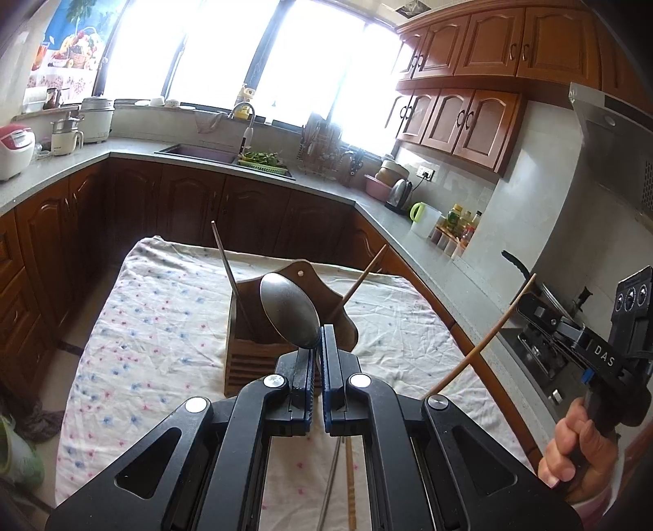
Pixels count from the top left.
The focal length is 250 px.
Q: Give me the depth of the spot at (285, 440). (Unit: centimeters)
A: Approximately 26.5 centimeters
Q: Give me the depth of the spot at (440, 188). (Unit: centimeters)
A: Approximately 145.6 centimeters
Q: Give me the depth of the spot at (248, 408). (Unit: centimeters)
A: Approximately 6.6 centimeters
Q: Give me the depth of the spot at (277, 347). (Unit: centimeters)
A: Approximately 25.8 centimeters
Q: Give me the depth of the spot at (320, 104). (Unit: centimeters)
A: Approximately 165.8 centimeters
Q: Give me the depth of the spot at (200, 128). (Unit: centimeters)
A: Approximately 139.7 centimeters
